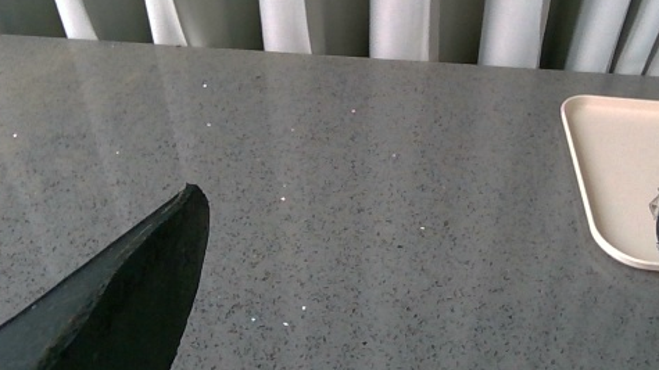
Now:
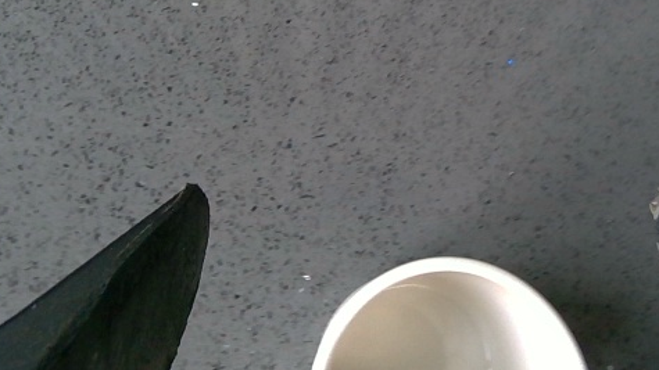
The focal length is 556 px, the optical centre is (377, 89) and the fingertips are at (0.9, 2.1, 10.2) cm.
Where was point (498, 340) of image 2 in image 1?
out of view
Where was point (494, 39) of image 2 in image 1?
[557, 368]
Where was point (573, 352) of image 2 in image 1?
out of view
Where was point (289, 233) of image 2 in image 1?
out of view
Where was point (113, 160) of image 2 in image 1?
out of view
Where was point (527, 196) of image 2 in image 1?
out of view
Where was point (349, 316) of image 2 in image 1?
out of view
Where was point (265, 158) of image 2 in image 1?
out of view
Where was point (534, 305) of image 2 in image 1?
out of view
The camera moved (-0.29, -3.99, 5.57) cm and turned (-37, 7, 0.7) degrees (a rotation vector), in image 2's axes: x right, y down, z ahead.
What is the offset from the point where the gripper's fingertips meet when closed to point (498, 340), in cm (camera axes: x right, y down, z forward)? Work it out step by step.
In image 1: out of view, so can't triangulate
Depth ≈ 24.6 cm
Right of the camera = (x - centre x) * depth / focal length = (498 - 377) * 24.6 / 556 = 5.4 cm
Down from the camera = (y - centre y) * depth / focal length = (340 - 89) * 24.6 / 556 = 11.1 cm
Offset = (right, down, depth) - fingertips = (5.4, 11.1, 24.6) - (0.9, 2.1, 10.2) = (4.5, 9.0, 14.4) cm
Would closing now pinch that exact spot? no
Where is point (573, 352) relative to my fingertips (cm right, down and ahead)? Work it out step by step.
In image 1: out of view, so can't triangulate
Depth ≈ 19.3 cm
Right of the camera = (x - centre x) * depth / focal length = (573 - 377) * 19.3 / 556 = 6.8 cm
Down from the camera = (y - centre y) * depth / focal length = (352 - 89) * 19.3 / 556 = 9.1 cm
Offset = (right, down, depth) - fingertips = (6.8, 9.1, 19.3) - (0.9, 2.1, 10.2) = (5.9, 7.0, 9.1) cm
Would closing now pinch that exact spot? no
